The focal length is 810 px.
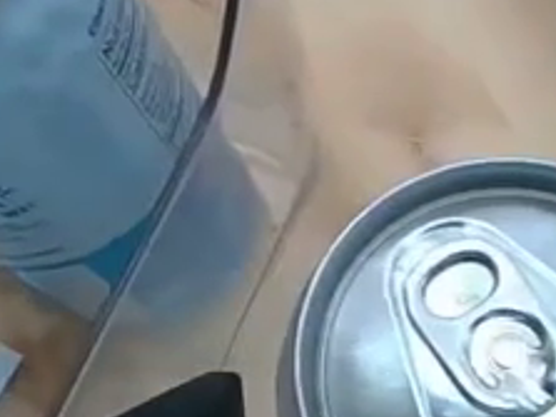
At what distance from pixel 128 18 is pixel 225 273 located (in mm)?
106

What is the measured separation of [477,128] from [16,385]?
156 millimetres

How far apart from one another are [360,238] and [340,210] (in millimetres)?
139

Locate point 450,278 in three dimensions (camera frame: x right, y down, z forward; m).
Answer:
(0.022, 0.009, 0.101)

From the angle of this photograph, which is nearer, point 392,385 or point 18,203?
point 392,385

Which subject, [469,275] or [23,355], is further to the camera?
[23,355]

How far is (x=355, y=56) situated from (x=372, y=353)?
18.2 cm

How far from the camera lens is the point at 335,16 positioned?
27.6 cm

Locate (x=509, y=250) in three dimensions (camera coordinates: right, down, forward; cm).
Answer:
(3.0, 0.5, 10.2)

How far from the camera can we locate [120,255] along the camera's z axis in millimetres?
190

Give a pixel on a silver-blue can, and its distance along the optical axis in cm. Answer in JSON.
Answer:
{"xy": [502, 368], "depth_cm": 9.4}

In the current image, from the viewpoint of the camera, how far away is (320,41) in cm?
27.3

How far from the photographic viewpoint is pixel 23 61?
0.140 metres

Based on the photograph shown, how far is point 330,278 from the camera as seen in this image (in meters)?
0.105

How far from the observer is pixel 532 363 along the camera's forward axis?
94mm

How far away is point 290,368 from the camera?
0.331 ft

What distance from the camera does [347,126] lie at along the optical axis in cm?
25.8

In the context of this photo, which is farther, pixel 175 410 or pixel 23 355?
pixel 23 355
